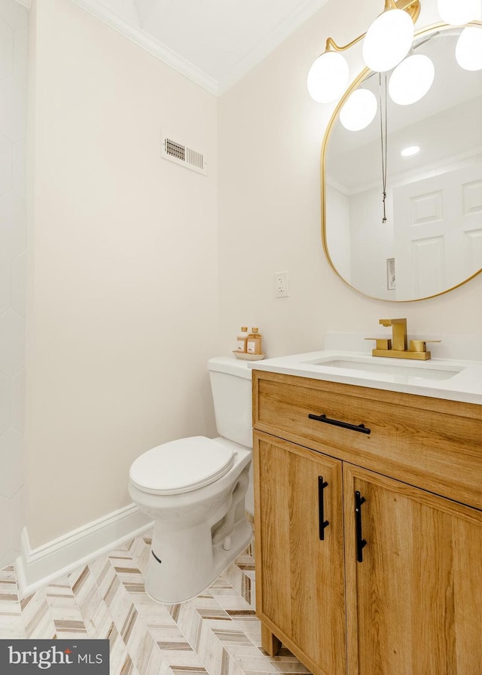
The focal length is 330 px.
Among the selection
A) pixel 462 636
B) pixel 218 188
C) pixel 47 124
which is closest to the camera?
pixel 462 636

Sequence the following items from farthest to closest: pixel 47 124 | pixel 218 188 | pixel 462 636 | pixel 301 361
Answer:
pixel 218 188, pixel 47 124, pixel 301 361, pixel 462 636

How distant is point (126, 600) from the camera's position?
4.03 feet

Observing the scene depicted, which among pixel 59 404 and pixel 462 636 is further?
pixel 59 404

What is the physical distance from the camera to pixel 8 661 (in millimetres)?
1000

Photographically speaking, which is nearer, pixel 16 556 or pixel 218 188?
pixel 16 556

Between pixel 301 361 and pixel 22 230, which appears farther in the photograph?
pixel 22 230

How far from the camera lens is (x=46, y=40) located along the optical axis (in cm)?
133

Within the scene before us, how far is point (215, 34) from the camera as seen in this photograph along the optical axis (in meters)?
1.66

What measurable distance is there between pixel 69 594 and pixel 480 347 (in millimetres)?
1731

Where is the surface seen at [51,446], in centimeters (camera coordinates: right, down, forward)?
(-79, 45, 136)

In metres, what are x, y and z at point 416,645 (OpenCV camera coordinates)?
(0.37, 0.65, 0.69)

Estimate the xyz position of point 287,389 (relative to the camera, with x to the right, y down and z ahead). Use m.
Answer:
(0.13, 0.15, 0.93)

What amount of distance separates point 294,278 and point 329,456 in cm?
94

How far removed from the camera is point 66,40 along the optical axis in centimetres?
138

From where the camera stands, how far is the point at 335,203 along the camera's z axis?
4.57ft

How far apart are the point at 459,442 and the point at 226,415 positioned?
1.07 meters

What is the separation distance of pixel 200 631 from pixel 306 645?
1.37 feet

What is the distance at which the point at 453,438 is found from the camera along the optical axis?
2.07 feet

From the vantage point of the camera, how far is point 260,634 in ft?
3.58

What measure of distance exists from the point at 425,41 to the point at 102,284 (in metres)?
1.54

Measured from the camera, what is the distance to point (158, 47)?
1675 millimetres

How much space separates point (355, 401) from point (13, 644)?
1.33 metres
